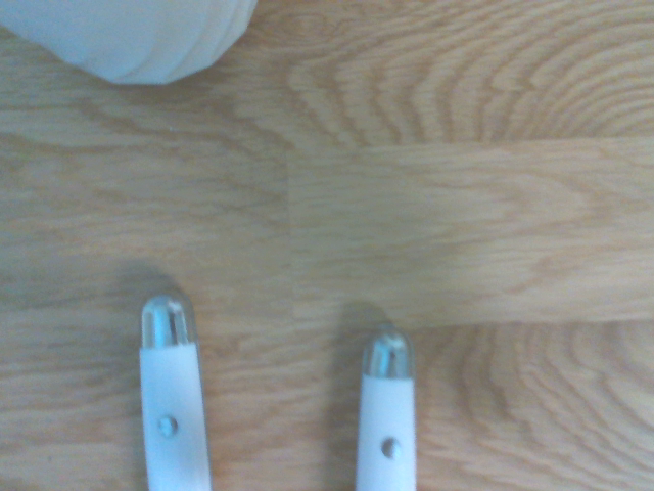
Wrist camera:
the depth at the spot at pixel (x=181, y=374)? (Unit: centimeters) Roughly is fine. 16 cm.
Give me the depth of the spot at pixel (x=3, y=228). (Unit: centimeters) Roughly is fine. 17 cm.
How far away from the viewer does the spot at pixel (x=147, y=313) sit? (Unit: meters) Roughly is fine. 0.16 m.
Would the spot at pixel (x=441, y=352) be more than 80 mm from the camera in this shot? Yep.
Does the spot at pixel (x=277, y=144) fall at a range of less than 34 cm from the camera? Yep.
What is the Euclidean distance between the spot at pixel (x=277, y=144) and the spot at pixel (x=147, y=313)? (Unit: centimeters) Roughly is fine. 6 cm.
